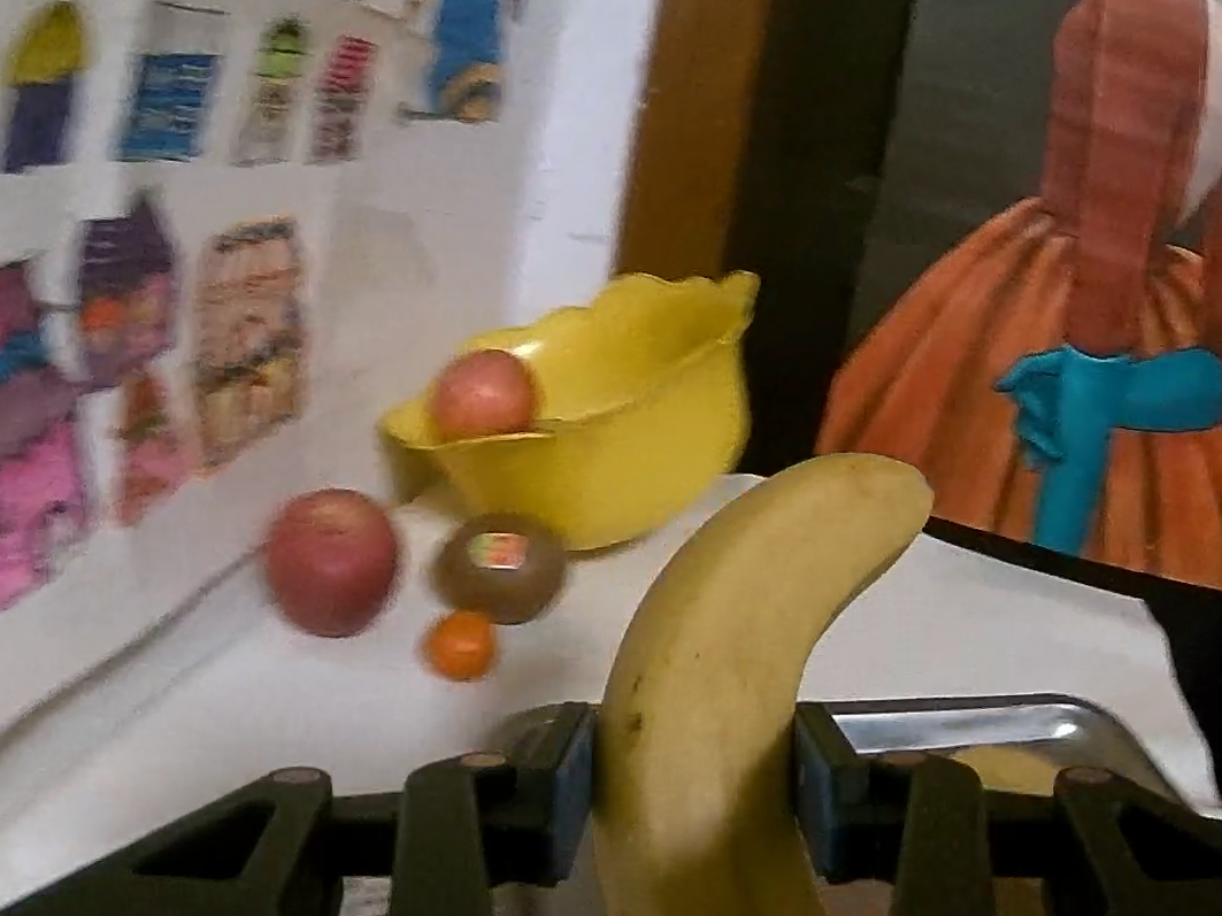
If you stood in front of the camera facing into its lens, which hand would be on the side of the red apple: right or left?
Answer: right
Making a collage where they overlap and the real depth order is kept, which of the yellow banana or the kiwi goes in front?
Answer: the yellow banana
Moving the red apple the least distance sideways to touch a side border, which border, right or left, would it touch?
Answer: left
To get the yellow banana sharp after focusing on the kiwi, would the focus have to move closer in?
Answer: yes
Tapping the small orange fruit at pixel (460, 644) on its left side as the camera sees it: will that move the small orange fruit at pixel (460, 644) away from the yellow banana?
Answer: no
